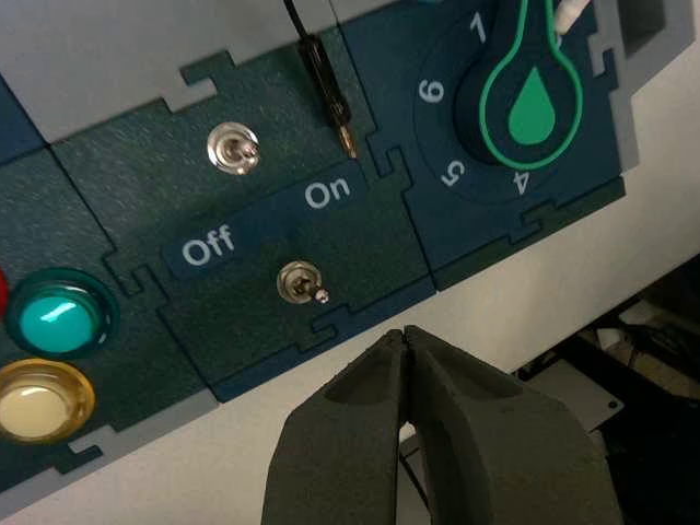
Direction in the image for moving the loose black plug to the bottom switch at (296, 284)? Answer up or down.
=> down
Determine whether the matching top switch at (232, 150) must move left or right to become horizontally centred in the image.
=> right
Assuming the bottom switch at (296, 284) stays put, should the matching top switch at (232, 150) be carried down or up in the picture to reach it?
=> down
